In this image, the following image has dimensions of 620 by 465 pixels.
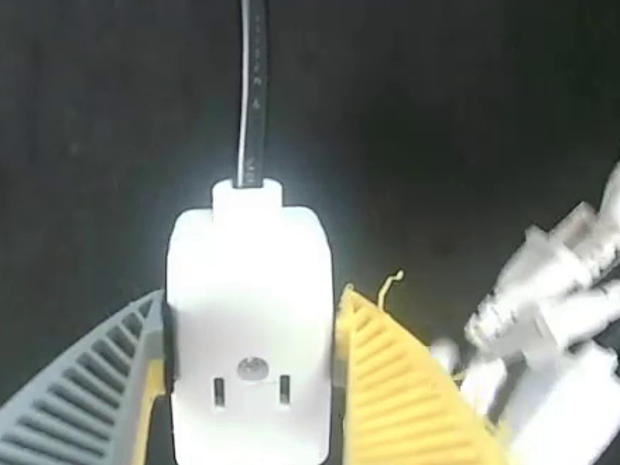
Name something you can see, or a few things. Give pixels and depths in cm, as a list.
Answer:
- white outlet socket (247, 368): 12.7 cm

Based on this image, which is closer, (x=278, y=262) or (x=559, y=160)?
(x=278, y=262)

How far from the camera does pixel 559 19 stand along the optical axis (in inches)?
6.99

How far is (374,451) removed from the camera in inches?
3.67

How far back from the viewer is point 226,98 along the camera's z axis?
177 mm

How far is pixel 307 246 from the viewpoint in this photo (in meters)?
0.124

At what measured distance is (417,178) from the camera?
19.1 centimetres

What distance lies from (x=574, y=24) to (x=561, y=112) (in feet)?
0.077

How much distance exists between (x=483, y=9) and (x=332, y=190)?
0.063m

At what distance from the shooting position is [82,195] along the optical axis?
0.604 feet

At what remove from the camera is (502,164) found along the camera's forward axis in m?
0.192

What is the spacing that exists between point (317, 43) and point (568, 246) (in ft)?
0.309

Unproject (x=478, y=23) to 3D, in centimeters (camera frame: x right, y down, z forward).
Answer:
(4.5, -5.6, 17.6)

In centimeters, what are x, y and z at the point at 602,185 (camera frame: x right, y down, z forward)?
(8.5, -1.4, 19.7)

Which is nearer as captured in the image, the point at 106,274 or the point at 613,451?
the point at 106,274

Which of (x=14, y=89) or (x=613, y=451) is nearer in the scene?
(x=14, y=89)

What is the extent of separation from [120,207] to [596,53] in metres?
0.140

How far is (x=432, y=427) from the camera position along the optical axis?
98 millimetres
